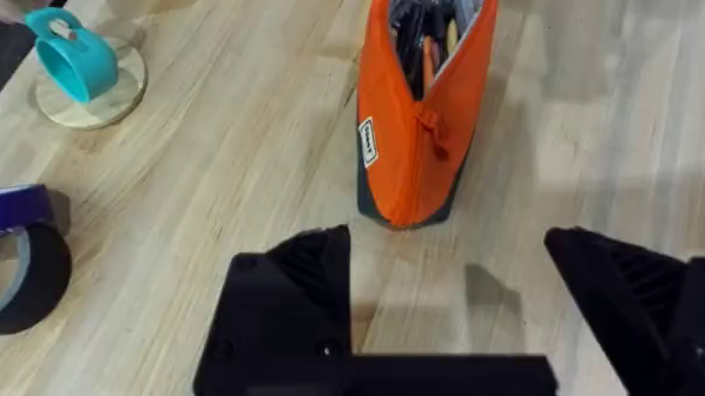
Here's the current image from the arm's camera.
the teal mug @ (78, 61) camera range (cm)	32.5
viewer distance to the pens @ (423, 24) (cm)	39.4
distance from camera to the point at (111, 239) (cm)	36.3
